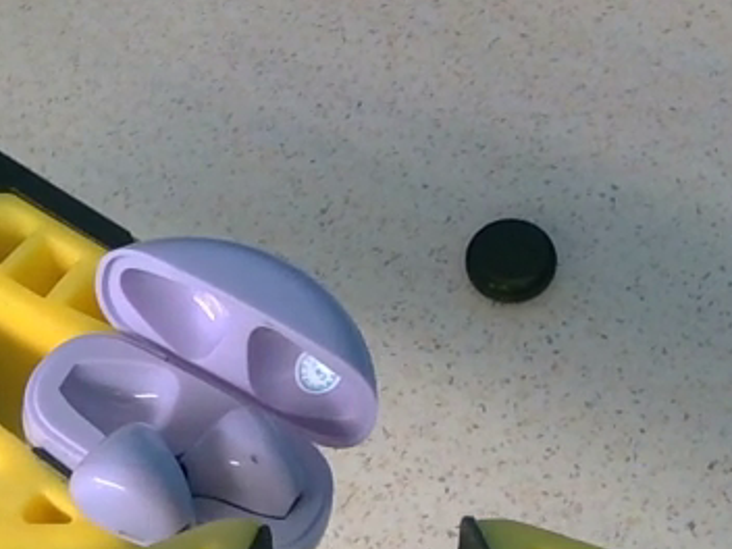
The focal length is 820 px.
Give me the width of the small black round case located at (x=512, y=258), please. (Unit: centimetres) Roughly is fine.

5 centimetres

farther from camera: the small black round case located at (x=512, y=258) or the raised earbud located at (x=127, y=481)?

the small black round case

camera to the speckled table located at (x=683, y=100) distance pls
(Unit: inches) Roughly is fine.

20 inches

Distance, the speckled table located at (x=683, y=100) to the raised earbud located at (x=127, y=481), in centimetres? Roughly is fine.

48 centimetres

